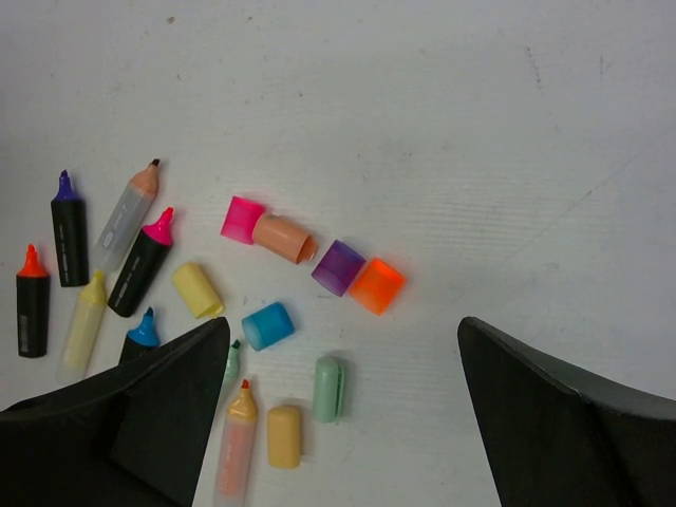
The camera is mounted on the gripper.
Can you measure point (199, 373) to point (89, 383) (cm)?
3.5

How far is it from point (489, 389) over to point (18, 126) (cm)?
45.4

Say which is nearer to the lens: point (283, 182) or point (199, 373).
point (199, 373)

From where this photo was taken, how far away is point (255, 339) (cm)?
29.5

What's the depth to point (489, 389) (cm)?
11.7

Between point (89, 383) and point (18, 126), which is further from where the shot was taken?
point (18, 126)

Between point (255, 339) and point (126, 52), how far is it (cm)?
26.1

